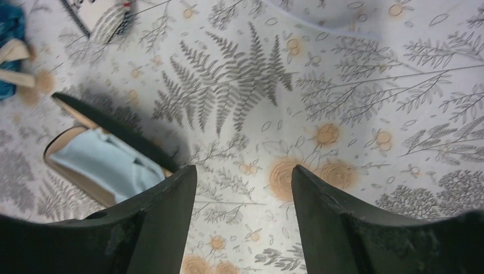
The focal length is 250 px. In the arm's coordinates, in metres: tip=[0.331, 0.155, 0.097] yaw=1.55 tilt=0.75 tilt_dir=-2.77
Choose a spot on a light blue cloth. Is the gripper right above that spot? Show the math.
Light blue cloth: pixel (96, 154)
Going straight down, the gripper lands at: (276, 141)
Error right in the image: about -0.206 m
Error up in the image: about -0.023 m
Image right, in the arm's axes = (cos(yaw), sin(yaw)) = (cos(1.55), sin(1.55)) = (0.021, 1.000)
Image up, in the arm's axes = (-sin(yaw), cos(yaw)) = (-1.000, 0.021)
Move = error right * image right + error up * image up = -0.206 * (0.021, 1.000) + (-0.023) * (-1.000, 0.021) = (0.019, -0.206) m
Goal = tip + move = (0.331, 0.155) + (0.019, -0.206) = (0.350, -0.051) m
Length of the move = sqrt(0.019^2 + (-0.206)^2) = 0.207 m
Lined up (within 0.02 m)? 0.207 >= 0.02, so no
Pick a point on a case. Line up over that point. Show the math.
Case: pixel (91, 117)
Going straight down, the gripper lands at: (276, 141)
Error right in the image: about -0.170 m
Error up in the image: about 0.023 m
Image right, in the arm's axes = (cos(yaw), sin(yaw)) = (cos(1.55), sin(1.55)) = (0.021, 1.000)
Image up, in the arm's axes = (-sin(yaw), cos(yaw)) = (-1.000, 0.021)
Move = error right * image right + error up * image up = -0.170 * (0.021, 1.000) + 0.023 * (-1.000, 0.021) = (-0.027, -0.170) m
Goal = tip + move = (0.331, 0.155) + (-0.027, -0.170) = (0.304, -0.015) m
Length of the move = sqrt((-0.027)^2 + (-0.170)^2) = 0.172 m
Lined up to begin with (within 0.02 m)? 0.172 >= 0.02, so no
